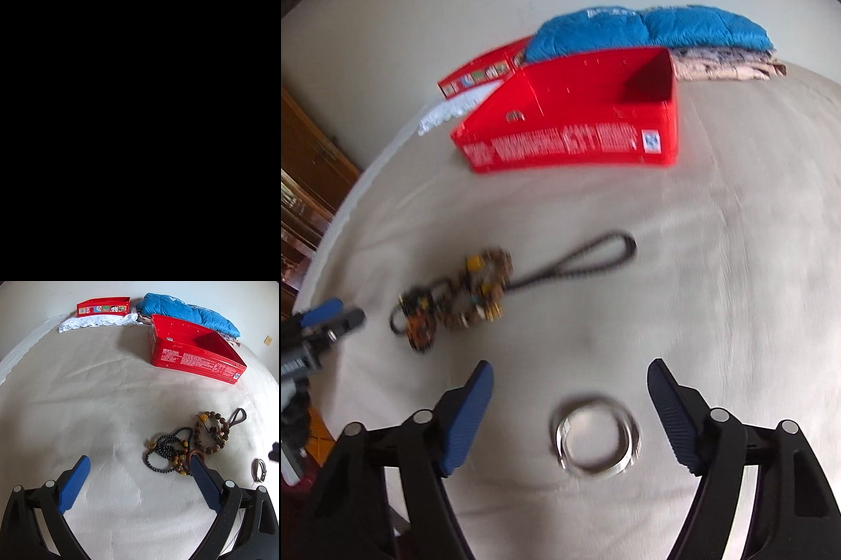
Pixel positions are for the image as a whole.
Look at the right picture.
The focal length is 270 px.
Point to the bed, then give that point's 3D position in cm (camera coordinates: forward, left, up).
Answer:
(764, 280), at (14.6, -14.2, 0.2)

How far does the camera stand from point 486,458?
0.495ft

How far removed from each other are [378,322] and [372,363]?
0.048 meters

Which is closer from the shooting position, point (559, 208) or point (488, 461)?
point (488, 461)

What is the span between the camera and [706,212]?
0.185 meters

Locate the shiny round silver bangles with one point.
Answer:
[595,434]

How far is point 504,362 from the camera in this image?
18.2 cm

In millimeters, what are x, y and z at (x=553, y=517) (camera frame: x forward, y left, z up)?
(119, 7, -151)

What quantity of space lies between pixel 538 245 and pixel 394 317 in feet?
0.583

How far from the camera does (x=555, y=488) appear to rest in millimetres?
130

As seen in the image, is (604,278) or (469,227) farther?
(469,227)

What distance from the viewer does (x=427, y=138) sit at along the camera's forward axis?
489mm

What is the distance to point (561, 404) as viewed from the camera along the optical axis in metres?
0.156

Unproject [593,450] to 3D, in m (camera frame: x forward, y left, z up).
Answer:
(0.136, -0.019, -0.104)

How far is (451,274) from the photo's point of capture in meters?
0.240

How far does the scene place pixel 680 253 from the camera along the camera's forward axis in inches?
6.95

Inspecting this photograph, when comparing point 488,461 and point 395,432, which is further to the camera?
point 488,461

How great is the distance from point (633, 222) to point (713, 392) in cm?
13.8

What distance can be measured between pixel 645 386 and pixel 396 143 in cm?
87.4
